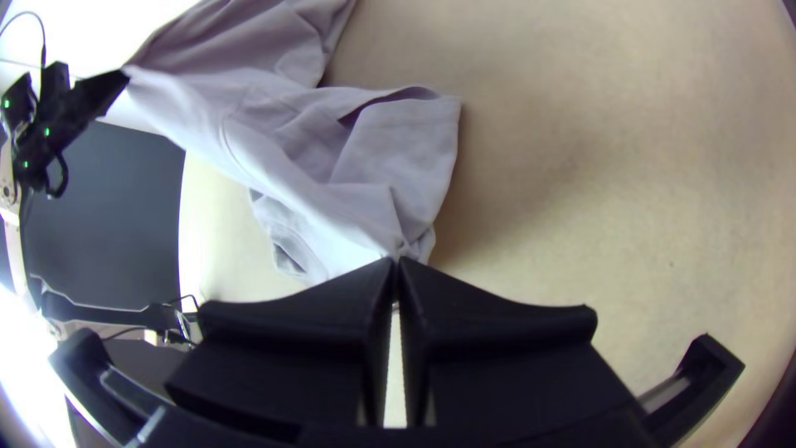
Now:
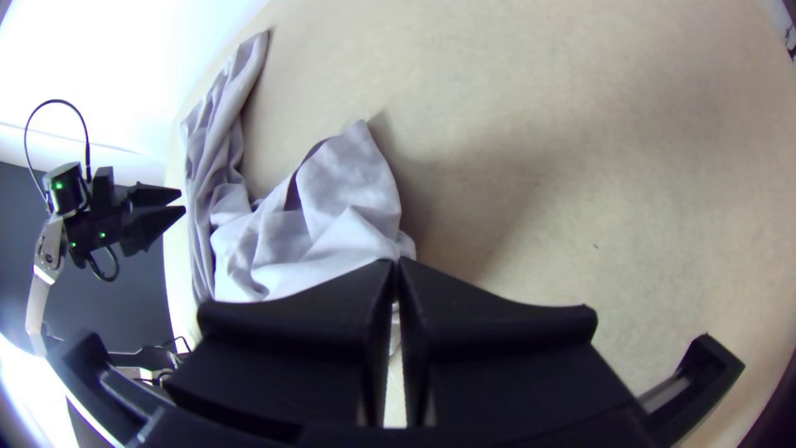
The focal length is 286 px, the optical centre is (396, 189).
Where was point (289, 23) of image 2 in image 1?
out of view
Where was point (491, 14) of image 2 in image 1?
[604, 22]
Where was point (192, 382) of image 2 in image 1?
on the gripper
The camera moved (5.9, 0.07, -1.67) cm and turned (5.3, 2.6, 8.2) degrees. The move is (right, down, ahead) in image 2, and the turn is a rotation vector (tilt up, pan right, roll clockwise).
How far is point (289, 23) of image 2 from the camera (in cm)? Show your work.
Same point in image 1: out of view, so can't triangulate
Estimated depth ≈ 33.4 cm
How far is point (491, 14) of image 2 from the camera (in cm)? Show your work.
Same point in image 1: (604, 22)
Lens distortion: too large to triangulate
Estimated depth ≈ 17.8 cm
